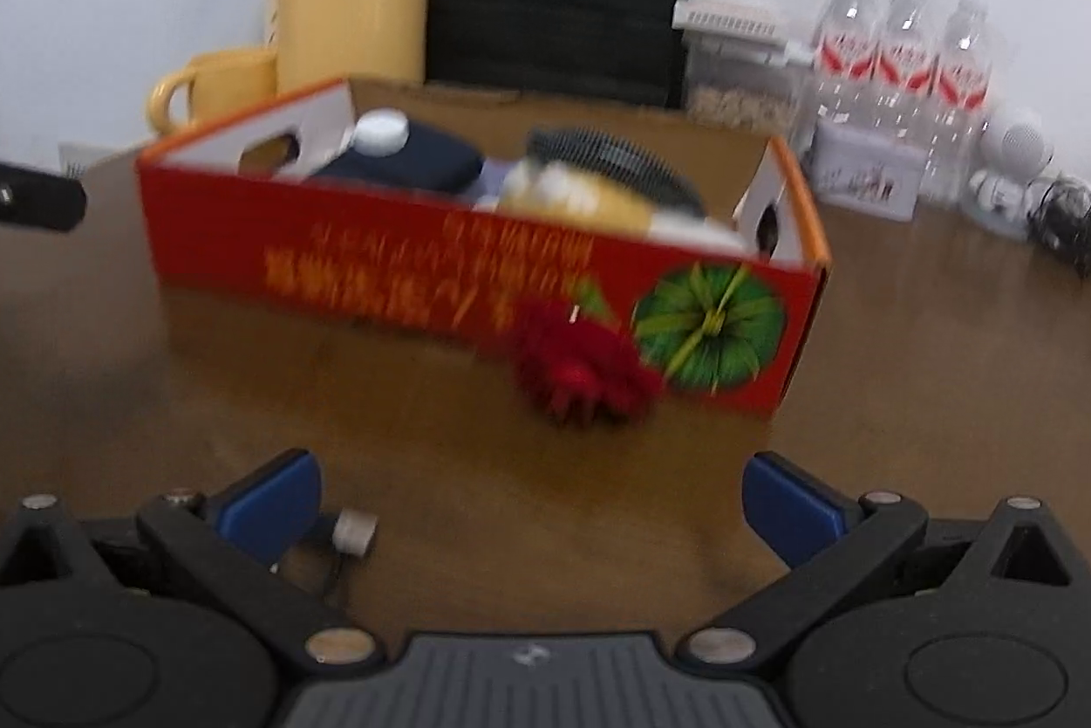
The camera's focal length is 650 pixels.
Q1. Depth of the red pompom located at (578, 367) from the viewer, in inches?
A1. ~8.7 in

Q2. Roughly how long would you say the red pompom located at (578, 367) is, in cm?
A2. ~5.6 cm

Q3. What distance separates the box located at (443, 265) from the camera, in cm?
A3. ~25.9 cm

